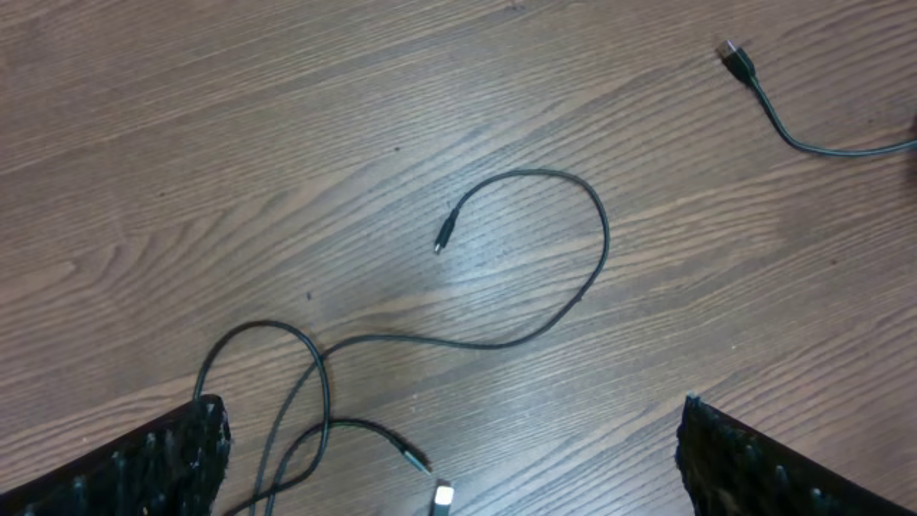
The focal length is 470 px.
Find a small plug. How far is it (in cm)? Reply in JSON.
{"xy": [734, 56], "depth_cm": 42.8}
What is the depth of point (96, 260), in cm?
38.9
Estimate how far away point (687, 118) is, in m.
0.425
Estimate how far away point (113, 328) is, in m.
0.387
